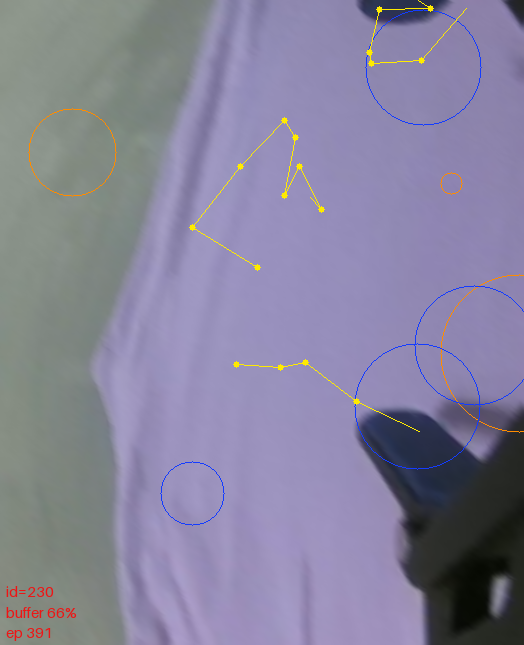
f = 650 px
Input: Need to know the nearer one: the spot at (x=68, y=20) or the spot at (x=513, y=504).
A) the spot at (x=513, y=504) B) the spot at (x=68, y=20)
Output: A
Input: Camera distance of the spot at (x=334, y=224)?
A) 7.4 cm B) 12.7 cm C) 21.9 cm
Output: C
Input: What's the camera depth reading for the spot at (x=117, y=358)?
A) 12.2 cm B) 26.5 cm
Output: B
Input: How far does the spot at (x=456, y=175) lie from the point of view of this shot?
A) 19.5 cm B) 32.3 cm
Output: A
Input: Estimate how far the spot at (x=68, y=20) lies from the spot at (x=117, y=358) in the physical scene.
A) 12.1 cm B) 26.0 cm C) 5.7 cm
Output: B
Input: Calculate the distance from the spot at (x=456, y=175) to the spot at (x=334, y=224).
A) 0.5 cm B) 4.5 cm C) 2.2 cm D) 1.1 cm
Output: B
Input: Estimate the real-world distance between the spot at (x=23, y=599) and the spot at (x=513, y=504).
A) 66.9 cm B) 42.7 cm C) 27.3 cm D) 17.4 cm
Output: C
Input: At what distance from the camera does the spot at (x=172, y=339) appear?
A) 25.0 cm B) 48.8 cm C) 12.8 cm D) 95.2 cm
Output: A
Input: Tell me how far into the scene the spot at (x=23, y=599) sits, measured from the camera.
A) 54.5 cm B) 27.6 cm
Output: B
